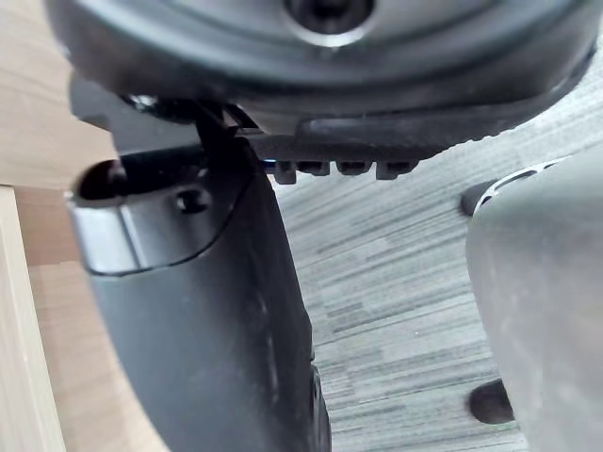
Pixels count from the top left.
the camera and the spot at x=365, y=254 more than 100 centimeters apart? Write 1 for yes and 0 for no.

0

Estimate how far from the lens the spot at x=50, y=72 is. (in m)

0.250 meters

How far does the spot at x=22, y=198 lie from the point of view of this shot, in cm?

35.5 centimeters

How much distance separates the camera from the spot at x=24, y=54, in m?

0.227 meters

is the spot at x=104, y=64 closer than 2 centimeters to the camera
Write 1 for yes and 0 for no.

0

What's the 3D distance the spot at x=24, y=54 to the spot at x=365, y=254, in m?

0.607 meters

